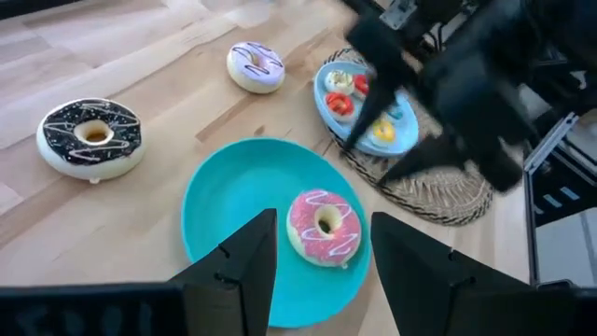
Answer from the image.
Would the gripper still be short of the plate at 224,195 after advancing 74 mm in the direction it points?
yep
tcp to the pink donut at 325,227 along the approach axis, how far
Use millimeters. Just the number.
178
Tell me the sideways distance I'd have to cover to line up with the plate at 224,195. Use millimeters.
87 to the left
What vertical offset, in the gripper frame, lies between the pink donut at 325,227 and the gripper's approach axis? Use millimeters.
104 down
